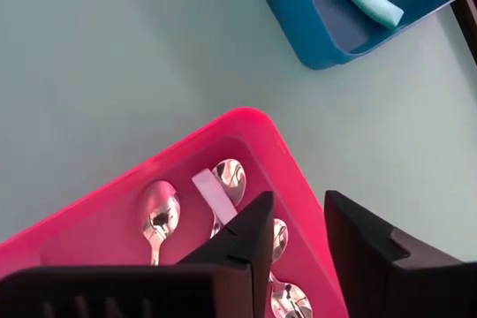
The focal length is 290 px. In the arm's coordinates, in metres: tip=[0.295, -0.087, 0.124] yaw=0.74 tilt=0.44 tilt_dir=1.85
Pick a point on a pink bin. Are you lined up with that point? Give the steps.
Pink bin: at (289, 168)
Going straight down, the gripper lands at: (258, 190)
Gap right in the picture: about 0.012 m
Gap up in the picture: about 0.018 m
Picture right, in the arm's axes = (cos(yaw), sin(yaw)) = (cos(0.74), sin(0.74)) = (0.738, 0.674)
Picture up, in the arm's axes = (-sin(yaw), cos(yaw)) = (-0.674, 0.738)
Move = gap right * picture right + gap up * picture up = 0.012 * (0.738, 0.674) + 0.018 * (-0.674, 0.738) = (-0.003, 0.021) m
Target = tip + move = (0.295, -0.087) + (-0.003, 0.021) = (0.292, -0.066) m
Length of the move = sqrt((-0.003)^2 + 0.021^2) = 0.021 m
Lined up (within 0.02 m)? 0.021 >= 0.02, so no
